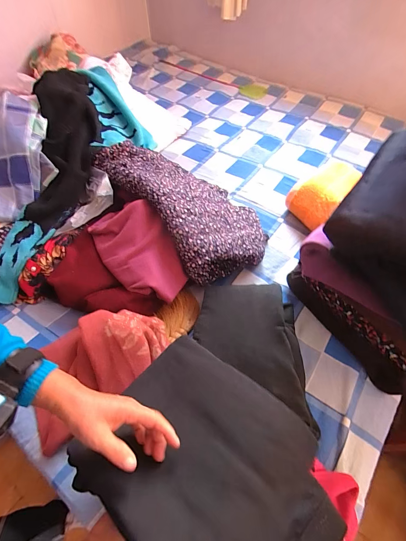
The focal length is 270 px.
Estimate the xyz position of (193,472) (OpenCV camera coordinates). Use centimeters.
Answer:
(-1.1, 24.5, 32.2)

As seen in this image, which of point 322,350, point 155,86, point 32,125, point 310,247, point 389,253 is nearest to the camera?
point 389,253

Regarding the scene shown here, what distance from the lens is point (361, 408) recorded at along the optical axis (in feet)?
1.89

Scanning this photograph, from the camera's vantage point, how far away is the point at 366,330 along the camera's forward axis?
1.909 ft

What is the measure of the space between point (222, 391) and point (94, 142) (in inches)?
31.23

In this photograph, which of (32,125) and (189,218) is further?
(32,125)

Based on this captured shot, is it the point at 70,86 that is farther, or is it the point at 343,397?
the point at 70,86

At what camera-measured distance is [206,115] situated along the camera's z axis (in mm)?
1309

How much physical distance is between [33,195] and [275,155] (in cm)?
88.3

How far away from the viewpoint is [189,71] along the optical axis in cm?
154.5

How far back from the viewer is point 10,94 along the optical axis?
2.596ft

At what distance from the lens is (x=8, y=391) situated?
1.052ft

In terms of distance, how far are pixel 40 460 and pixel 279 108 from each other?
5.136 feet

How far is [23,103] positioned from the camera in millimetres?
793

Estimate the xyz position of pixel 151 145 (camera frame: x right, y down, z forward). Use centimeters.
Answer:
(-19.0, -46.1, 101.6)

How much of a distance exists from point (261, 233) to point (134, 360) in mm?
501

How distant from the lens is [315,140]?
1.16 metres

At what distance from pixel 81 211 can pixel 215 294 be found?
0.45 meters

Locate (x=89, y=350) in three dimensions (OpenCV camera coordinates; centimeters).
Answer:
(-24.2, 17.2, 57.2)

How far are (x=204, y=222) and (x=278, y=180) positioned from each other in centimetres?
46.8

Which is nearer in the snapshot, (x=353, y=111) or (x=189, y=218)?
(x=189, y=218)

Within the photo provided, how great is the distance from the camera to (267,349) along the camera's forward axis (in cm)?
56.9

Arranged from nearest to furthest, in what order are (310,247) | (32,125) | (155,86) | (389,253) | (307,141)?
(389,253) < (310,247) < (32,125) < (307,141) < (155,86)
